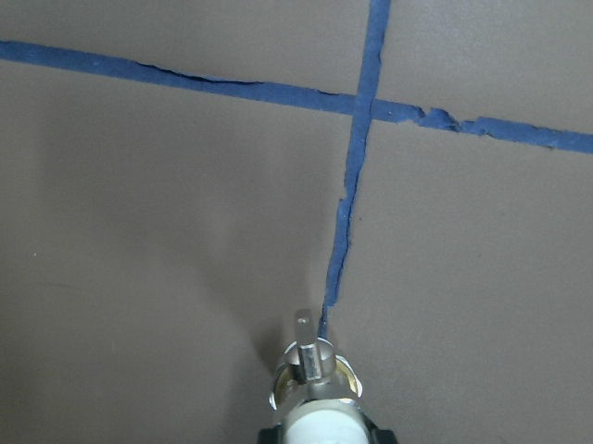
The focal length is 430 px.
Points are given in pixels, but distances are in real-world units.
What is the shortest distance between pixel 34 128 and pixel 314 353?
0.584 feet

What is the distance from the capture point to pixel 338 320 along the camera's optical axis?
230 mm

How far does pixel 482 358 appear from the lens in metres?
0.233

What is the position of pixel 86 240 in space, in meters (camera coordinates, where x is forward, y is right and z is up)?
(0.223, -0.109, -0.009)

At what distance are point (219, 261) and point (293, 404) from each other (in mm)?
86

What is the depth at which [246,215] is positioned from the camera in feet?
0.732

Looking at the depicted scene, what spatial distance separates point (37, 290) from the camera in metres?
0.225

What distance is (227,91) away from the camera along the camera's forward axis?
0.217 m

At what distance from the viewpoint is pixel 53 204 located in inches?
8.70

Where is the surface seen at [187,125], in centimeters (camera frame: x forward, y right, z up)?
(21.8, -5.5, 5.0)

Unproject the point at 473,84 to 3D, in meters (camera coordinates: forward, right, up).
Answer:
(0.218, 0.089, 0.071)

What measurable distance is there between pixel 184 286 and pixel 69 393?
0.087 metres

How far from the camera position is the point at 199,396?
0.232 meters

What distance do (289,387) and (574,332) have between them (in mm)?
158

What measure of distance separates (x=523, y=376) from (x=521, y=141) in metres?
0.127

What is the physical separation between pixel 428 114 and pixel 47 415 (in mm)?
258

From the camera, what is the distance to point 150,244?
224 mm

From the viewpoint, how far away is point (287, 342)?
0.230 meters
